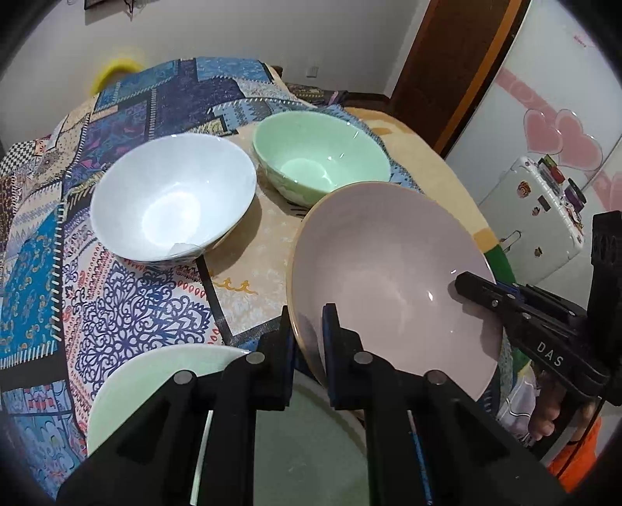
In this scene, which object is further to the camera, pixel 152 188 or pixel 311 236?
pixel 152 188

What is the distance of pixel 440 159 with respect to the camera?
0.301 metres

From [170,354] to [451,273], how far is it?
0.207 meters

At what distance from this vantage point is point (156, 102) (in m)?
0.387

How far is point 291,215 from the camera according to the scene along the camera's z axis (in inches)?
8.71

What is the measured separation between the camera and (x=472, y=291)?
5.75 inches

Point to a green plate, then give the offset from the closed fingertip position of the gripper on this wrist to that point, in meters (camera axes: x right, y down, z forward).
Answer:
(137,388), offset (-0.108, 0.050, -0.030)

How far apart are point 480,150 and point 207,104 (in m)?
1.169

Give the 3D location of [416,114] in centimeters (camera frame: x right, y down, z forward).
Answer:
(89.4, -116.3, 163.9)

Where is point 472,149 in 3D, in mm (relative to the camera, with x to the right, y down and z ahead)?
(811, -512, 918)

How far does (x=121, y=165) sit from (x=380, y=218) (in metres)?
0.231

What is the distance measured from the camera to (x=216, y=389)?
0.066 m

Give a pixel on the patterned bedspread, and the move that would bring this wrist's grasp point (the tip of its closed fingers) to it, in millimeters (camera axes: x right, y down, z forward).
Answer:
[128, 307], offset (-137, 7, 7)

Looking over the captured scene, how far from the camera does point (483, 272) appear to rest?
151 millimetres

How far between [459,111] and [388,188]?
1.179m

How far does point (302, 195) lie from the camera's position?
7.96 inches

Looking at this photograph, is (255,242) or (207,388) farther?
(255,242)

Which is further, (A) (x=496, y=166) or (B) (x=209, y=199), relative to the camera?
(A) (x=496, y=166)

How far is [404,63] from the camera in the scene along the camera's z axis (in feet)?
4.876
